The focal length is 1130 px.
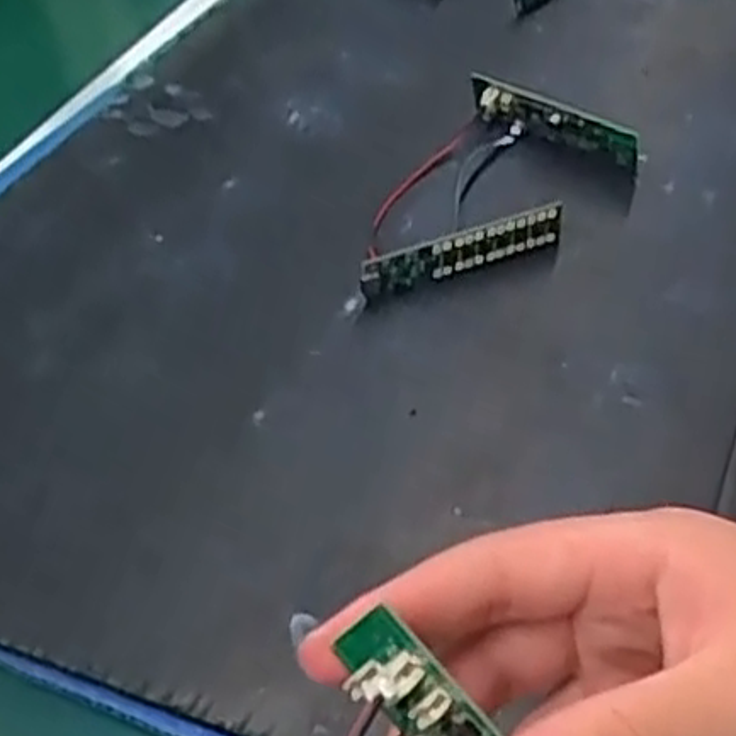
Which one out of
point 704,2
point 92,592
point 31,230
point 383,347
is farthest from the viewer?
point 704,2

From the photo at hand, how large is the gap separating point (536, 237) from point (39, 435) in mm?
193

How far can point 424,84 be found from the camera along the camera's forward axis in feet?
1.73

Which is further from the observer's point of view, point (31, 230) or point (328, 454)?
point (31, 230)

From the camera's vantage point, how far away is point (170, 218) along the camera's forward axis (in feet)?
1.47

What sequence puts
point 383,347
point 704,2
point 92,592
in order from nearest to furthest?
point 92,592 → point 383,347 → point 704,2

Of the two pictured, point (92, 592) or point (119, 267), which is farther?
point (119, 267)

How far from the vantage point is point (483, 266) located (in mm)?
422

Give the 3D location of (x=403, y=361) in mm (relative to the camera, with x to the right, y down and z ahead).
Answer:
(12, -2, 389)

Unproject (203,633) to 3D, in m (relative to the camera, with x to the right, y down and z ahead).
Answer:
(-0.046, 0.074, 0.317)

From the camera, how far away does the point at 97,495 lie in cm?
35.2

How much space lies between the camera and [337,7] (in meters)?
0.56

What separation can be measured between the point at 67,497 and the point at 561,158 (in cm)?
24.4

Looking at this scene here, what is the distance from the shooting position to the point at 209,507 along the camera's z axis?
0.35 metres

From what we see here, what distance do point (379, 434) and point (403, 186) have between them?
0.13 metres

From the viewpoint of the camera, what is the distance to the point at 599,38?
1.736ft

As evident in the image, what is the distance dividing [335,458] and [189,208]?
0.478 feet

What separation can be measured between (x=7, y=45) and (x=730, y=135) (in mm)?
1108

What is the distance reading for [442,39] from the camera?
54.7 cm

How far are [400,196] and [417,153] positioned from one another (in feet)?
0.15

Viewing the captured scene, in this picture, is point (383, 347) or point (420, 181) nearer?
point (383, 347)

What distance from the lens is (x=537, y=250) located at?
1.408ft

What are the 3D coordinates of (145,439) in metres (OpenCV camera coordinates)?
(-0.071, 0.023, 0.365)
